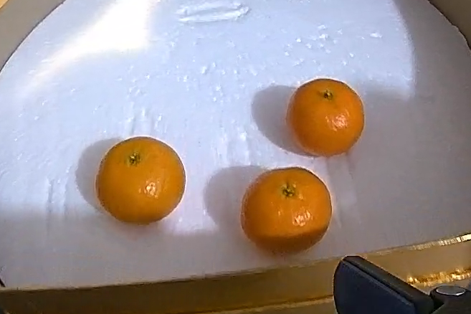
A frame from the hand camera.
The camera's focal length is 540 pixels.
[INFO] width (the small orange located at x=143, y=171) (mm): 47
